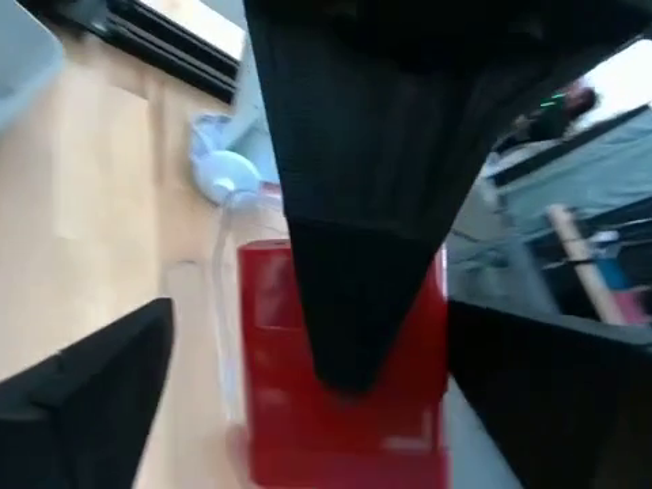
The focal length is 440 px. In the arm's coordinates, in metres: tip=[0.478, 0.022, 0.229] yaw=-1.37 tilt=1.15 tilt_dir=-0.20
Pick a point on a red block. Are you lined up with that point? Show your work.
Red block: at (269, 338)
Spot straight below the gripper: (12, 462)
Offset right in the picture: about -0.012 m, ignoring height (the point only appears right of the landing spot because of the viewpoint)
Offset up in the picture: about -0.009 m, ignoring height (the point only appears above the landing spot because of the viewpoint)
Picture right, in the arm's axes = (cos(yaw), sin(yaw)) = (cos(-1.37), sin(-1.37)) = (0.199, -0.980)
Picture up, in the arm's axes = (-sin(yaw), cos(yaw)) = (0.980, 0.199)
Move = offset right * picture right + offset up * picture up = -0.012 * (0.199, -0.980) + (-0.009) * (0.980, 0.199) = (-0.011, 0.010) m
Target = tip + move = (0.478, 0.022) + (-0.011, 0.010) = (0.467, 0.032) m
Length of the move = sqrt((-0.011)^2 + 0.010^2) = 0.015 m
Lined up (within 0.02 m)? 0.015 < 0.02, so yes
